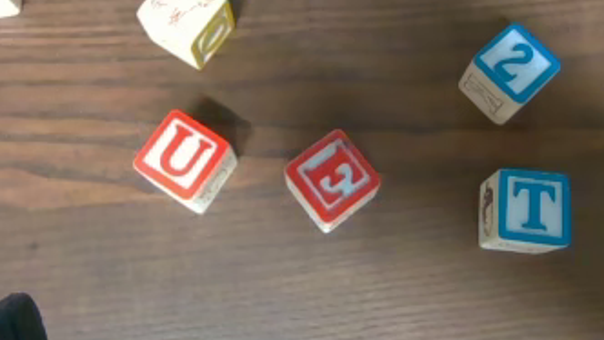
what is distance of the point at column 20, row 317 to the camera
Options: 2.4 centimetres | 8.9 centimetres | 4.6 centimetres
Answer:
8.9 centimetres
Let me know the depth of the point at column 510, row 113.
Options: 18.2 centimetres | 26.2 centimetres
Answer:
26.2 centimetres
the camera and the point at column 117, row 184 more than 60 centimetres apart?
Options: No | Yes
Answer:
No
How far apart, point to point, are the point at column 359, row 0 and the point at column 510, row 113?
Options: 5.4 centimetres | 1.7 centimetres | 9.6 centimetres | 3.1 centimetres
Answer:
9.6 centimetres
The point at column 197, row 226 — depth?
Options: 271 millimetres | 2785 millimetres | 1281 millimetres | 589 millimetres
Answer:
271 millimetres
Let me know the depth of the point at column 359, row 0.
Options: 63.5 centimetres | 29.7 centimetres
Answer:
29.7 centimetres
